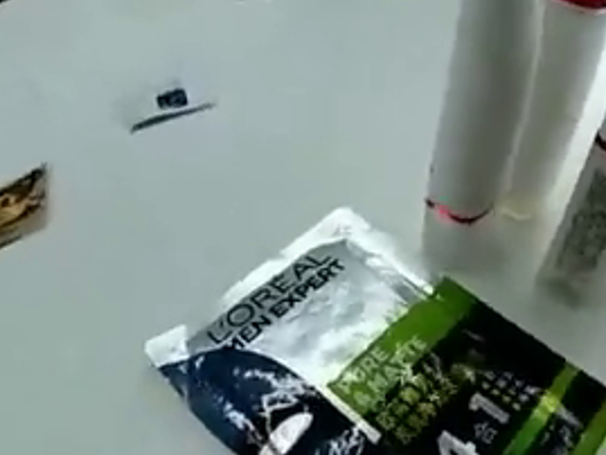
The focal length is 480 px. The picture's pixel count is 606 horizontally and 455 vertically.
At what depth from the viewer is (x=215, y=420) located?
0.536ft

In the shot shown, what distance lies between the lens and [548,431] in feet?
0.485

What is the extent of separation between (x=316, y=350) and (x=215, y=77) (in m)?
0.253

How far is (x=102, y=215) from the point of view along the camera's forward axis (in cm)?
25.3

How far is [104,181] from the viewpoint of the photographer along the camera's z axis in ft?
0.898

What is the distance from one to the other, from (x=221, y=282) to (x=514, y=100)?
0.473ft

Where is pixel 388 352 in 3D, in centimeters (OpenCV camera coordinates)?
(3.2, 4.8, 17.7)

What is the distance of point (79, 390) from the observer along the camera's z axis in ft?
0.579

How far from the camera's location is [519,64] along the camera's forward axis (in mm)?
139

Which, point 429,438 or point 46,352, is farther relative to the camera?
point 46,352

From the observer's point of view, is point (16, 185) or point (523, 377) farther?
point (16, 185)

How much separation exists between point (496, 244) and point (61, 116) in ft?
1.083

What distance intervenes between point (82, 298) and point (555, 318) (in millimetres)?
220

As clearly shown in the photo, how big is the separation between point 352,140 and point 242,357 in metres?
0.157

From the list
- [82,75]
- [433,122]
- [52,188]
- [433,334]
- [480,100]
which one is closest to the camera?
[480,100]

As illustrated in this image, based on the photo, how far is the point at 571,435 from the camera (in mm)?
145

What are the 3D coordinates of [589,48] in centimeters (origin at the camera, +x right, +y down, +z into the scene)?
(11.4, -7.8, 16.2)

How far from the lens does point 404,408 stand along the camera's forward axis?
6.31 inches

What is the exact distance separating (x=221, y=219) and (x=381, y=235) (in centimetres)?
8.2

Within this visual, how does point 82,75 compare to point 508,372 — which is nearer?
point 508,372

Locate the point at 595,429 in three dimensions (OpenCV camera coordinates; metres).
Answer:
(0.111, 0.078, 0.146)

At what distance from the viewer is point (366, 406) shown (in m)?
0.162

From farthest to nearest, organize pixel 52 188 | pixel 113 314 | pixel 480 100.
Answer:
pixel 52 188 → pixel 113 314 → pixel 480 100
